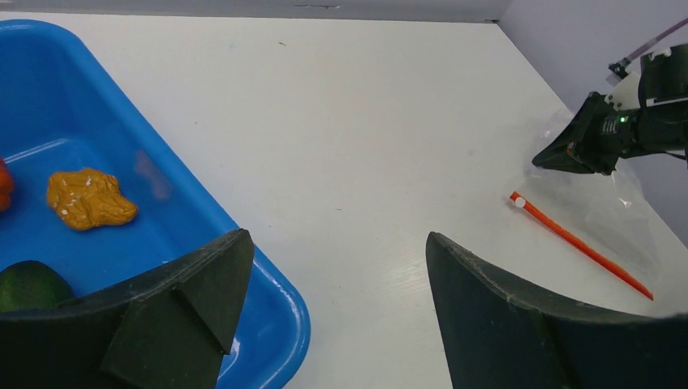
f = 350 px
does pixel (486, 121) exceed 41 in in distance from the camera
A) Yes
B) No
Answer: B
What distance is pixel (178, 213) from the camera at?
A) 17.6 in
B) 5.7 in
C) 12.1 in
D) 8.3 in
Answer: C
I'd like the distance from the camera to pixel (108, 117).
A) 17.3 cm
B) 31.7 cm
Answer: B
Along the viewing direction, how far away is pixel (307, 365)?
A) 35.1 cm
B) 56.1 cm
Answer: A
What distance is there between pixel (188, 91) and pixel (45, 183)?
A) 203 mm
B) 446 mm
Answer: A
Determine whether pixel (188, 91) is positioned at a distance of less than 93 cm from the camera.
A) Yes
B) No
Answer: A
